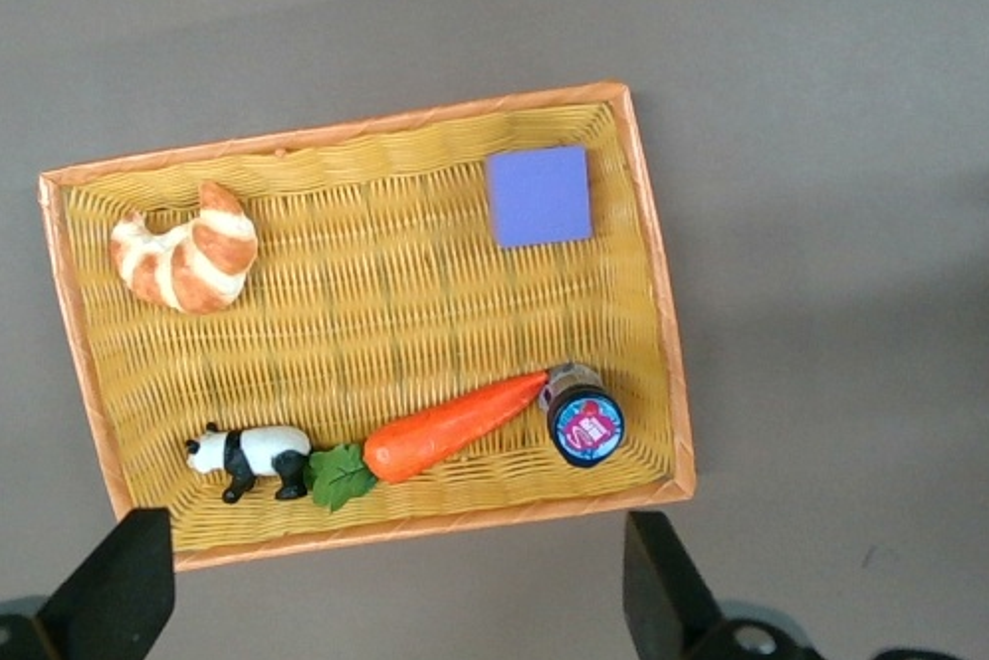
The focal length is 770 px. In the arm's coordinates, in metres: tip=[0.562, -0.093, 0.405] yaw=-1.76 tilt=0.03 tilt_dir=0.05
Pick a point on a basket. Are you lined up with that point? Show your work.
Basket: at (381, 308)
Going straight down, the gripper lands at: (438, 321)
Gap right in the picture ≈ -0.042 m
Gap up in the picture ≈ 0.010 m
Picture right, in the arm's axes = (cos(yaw), sin(yaw)) = (cos(-1.76), sin(-1.76)) = (-0.188, -0.982)
Picture up, in the arm's axes = (-sin(yaw), cos(yaw)) = (0.982, -0.188)
Move = gap right × picture right + gap up × picture up = -0.042 × (-0.188, -0.982) + 0.010 × (0.982, -0.188) = (0.018, 0.039) m
Goal = tip + move = (0.562, -0.093) + (0.018, 0.039) = (0.580, -0.054) m
Length of the move = √(0.018² + 0.039²) = 0.043 m
Lined up (within 0.02 m)? 0.043 ≥ 0.02, so no
